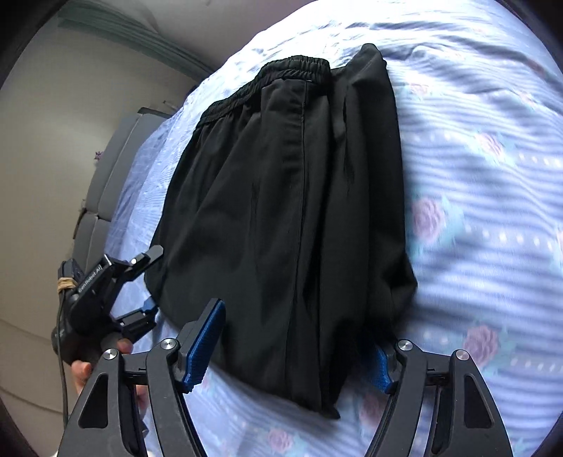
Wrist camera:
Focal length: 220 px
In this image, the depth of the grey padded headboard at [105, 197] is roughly 113.6cm.
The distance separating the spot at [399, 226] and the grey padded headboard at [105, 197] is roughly 171.1cm.
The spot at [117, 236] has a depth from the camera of 57.5cm.
